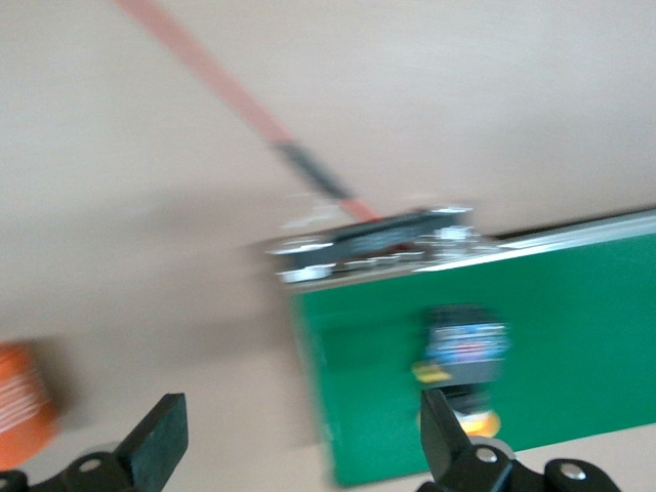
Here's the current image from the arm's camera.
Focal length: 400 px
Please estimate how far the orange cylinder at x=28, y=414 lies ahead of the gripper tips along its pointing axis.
11.4 cm
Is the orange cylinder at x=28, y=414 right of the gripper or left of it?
left
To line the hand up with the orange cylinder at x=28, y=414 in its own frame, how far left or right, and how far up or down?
left 20.8 cm, down 6.6 cm
